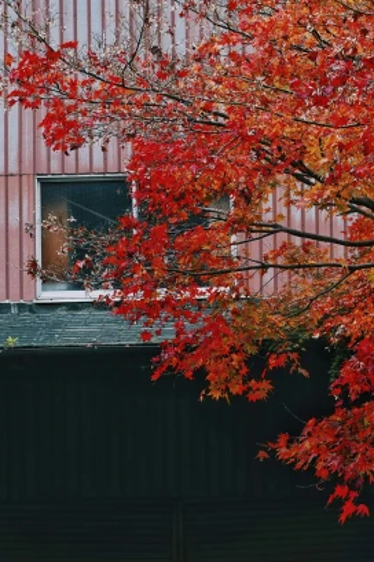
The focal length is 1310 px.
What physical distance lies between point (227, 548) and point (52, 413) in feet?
8.73

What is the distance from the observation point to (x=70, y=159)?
53.5 ft

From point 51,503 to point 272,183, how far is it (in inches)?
250

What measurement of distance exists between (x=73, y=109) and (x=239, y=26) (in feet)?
6.23

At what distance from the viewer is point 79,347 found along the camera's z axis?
13.9 meters

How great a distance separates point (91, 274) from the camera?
15.6 meters

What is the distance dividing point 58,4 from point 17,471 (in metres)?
5.82

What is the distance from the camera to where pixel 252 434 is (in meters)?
15.6

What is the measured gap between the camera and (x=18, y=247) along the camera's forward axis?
16130mm

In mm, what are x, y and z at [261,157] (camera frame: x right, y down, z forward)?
(614, -1007, 10863)

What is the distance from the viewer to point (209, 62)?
14010mm

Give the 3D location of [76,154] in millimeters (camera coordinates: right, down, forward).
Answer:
(-1366, -1549, 16236)

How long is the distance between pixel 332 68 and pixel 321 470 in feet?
12.6

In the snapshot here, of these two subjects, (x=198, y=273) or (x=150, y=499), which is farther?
(x=150, y=499)

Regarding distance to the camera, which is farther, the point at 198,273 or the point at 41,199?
the point at 41,199

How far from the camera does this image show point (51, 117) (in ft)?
38.4

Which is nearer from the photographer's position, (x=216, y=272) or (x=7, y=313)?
(x=216, y=272)

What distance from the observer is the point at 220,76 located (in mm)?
11910

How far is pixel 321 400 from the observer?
51.1 ft

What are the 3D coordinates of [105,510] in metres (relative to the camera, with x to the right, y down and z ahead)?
(-0.99, 2.77, 15.73)

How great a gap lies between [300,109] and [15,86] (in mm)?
6382
